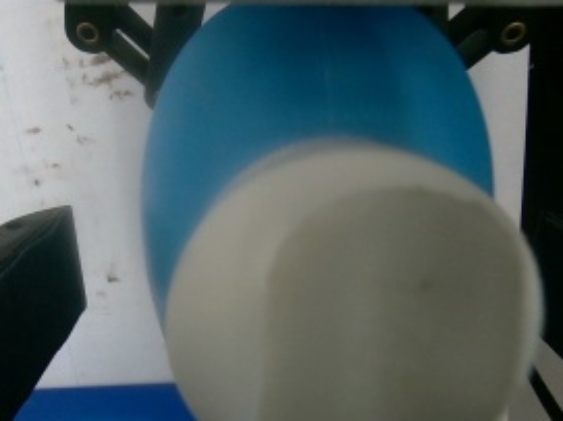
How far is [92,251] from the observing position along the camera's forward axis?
11.10 inches

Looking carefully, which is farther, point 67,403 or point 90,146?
point 67,403

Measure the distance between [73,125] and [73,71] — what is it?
0.031 m

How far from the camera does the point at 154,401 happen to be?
28.9 cm

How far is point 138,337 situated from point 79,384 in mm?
59

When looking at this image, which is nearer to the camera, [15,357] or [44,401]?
[15,357]

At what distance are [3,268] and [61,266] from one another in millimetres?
17

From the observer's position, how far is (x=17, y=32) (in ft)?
0.809

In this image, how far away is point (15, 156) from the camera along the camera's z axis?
26.5cm

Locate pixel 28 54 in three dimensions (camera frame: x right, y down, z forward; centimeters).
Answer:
(-14.6, -9.0, 25.0)

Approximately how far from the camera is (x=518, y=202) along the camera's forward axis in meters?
0.279

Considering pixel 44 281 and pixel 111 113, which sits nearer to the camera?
pixel 44 281

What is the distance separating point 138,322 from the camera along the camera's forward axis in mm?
295

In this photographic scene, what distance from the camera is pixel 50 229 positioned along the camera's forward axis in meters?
0.082

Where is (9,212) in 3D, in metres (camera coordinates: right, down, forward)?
(-0.172, 0.001, 0.275)

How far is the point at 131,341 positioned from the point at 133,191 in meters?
0.104

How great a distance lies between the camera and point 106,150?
26.5cm

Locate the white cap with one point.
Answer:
(356, 310)
